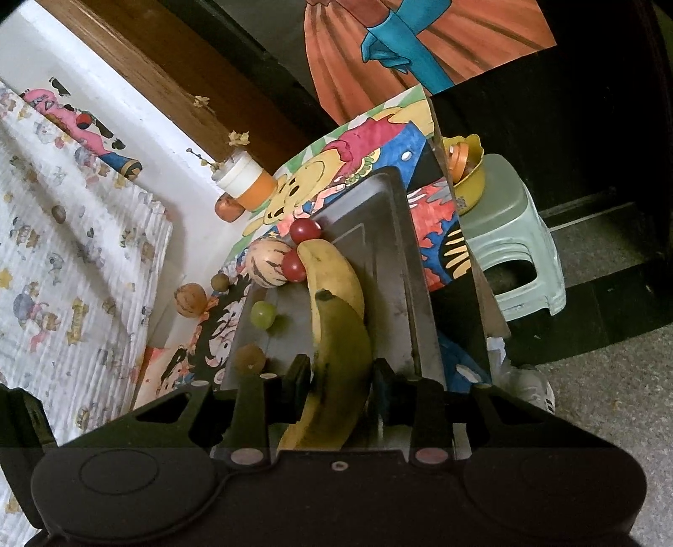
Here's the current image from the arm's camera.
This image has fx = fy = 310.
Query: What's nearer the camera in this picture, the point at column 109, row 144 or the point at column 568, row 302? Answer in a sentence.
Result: It's the point at column 109, row 144.
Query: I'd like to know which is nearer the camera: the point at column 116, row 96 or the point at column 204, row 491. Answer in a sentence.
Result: It looks like the point at column 204, row 491 is nearer.
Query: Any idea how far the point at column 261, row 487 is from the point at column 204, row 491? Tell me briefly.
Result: roughly 1.0 cm
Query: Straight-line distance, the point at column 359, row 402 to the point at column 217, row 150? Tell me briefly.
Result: Just about 59.1 cm.
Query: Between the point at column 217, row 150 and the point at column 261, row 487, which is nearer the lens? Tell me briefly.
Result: Going with the point at column 261, row 487.
